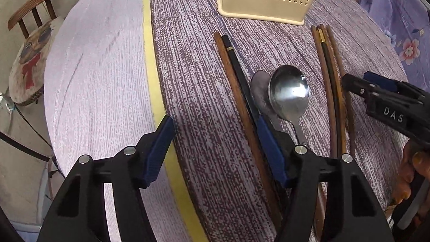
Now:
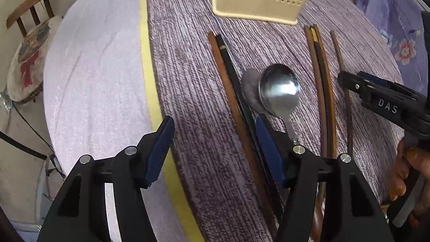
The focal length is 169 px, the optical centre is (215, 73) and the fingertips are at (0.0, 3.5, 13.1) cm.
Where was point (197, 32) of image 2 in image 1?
[202, 32]
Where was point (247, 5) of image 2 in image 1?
[253, 4]
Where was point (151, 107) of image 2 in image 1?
[156, 112]
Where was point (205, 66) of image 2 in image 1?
[212, 68]
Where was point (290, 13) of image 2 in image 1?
[297, 13]
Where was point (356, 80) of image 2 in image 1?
[361, 85]
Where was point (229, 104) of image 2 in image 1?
[237, 107]
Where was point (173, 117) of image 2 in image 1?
[179, 121]
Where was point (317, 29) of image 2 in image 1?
[324, 29]
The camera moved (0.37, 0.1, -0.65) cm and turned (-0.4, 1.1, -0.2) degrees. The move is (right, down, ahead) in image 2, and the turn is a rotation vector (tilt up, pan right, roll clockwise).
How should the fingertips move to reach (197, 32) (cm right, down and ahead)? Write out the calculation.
Match in image 1: (202, 32)
Lens distortion: small
Without the rotation = (202, 32) rotated by (0.4, -1.1, 0.2) degrees = (199, 31)
Shift in x = 199 - 197 = 2 px, too small to triangulate
Estimated depth ≈ 19.6 cm
Right of the camera ≈ -2.1 cm
Down from the camera ≈ -5.0 cm
From the fingertips = (right, down, depth) - fingertips = (-2.1, -5.0, 19.6) - (0.0, 3.5, 13.1) = (-2.1, -8.5, 6.5) cm
Between the fingers? no
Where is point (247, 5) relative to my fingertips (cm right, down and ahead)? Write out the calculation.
Match in image 1: (253, 4)
Lens distortion: small
Without the rotation = (253, 4) rotated by (0.4, -1.1, 0.2) degrees = (250, 3)
Shift in x = 250 - 247 = 3 px, too small to triangulate
Estimated depth ≈ 20.8 cm
Right of the camera ≈ 4.2 cm
Down from the camera ≈ -9.1 cm
From the fingertips = (right, down, depth) - fingertips = (4.2, -9.1, 20.8) - (0.0, 3.5, 13.1) = (4.2, -12.6, 7.7) cm
Between the fingers? no
